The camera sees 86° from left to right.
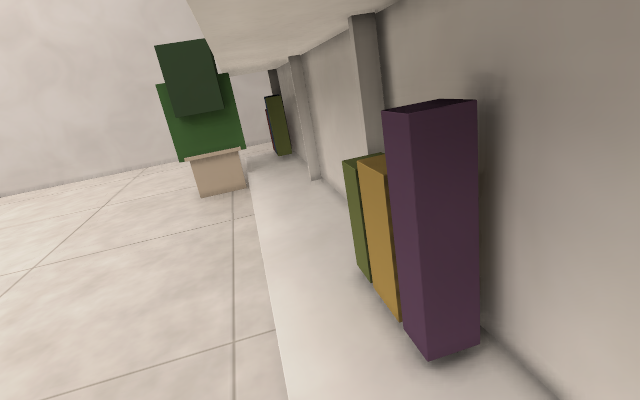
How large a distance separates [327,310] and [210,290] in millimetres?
447

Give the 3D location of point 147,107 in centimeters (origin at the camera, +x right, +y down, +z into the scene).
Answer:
(-154.8, -83.0, 308.5)

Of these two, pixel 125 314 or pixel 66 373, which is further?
pixel 125 314

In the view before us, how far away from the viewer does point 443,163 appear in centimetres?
41.8

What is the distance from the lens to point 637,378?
0.336 meters

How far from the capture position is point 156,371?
2.376 feet

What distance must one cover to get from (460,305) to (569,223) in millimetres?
188

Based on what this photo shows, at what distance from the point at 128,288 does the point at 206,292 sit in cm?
29.6

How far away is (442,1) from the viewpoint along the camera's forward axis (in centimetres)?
48.6

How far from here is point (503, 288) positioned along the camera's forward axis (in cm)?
50.4

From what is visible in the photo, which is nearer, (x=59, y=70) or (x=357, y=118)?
(x=357, y=118)

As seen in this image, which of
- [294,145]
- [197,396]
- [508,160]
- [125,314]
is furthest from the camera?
[294,145]

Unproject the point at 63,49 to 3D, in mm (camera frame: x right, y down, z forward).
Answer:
(-2103, -1234, 2818)

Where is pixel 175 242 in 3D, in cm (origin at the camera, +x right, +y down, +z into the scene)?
(-57.8, 17.0, 137.6)

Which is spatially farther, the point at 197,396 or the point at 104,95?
the point at 104,95

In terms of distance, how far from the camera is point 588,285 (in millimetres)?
364

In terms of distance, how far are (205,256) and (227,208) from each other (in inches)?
19.40

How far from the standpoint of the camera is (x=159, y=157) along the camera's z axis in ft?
10.595

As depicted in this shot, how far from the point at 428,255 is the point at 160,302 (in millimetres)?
822

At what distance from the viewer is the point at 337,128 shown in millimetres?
1170

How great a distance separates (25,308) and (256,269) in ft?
2.408

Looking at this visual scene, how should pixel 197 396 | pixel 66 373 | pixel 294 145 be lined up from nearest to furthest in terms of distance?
pixel 197 396 < pixel 66 373 < pixel 294 145

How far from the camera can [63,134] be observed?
2992 millimetres
